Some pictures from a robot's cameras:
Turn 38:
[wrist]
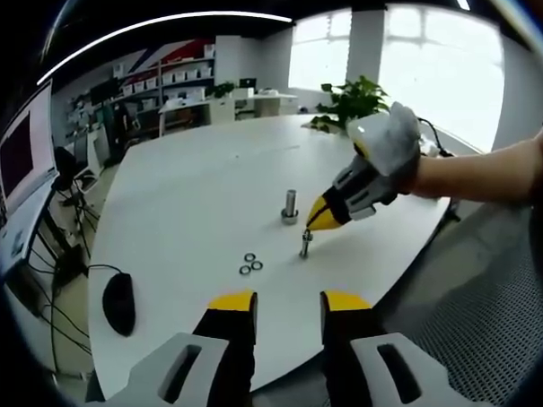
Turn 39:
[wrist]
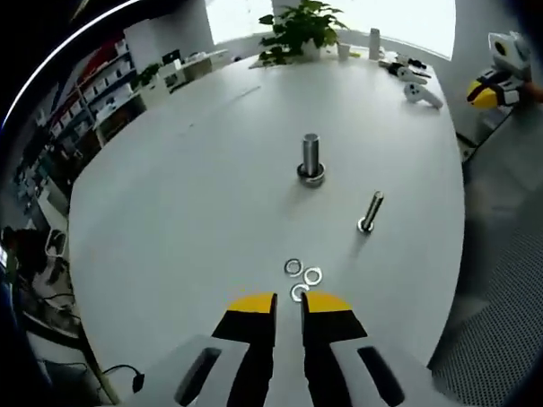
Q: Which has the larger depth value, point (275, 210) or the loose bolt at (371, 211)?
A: point (275, 210)
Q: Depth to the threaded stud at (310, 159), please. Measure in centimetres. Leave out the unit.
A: 21
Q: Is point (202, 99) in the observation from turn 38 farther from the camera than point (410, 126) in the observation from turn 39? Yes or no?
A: Yes.
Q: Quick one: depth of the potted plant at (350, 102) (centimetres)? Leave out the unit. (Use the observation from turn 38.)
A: 83
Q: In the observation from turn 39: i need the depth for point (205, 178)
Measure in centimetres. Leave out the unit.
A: 29
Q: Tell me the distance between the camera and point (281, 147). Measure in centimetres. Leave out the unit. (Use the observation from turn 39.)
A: 30
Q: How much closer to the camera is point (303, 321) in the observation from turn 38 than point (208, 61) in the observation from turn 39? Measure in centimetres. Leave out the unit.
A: 216
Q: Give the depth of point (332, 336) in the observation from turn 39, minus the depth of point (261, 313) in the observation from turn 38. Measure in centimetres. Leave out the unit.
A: -17
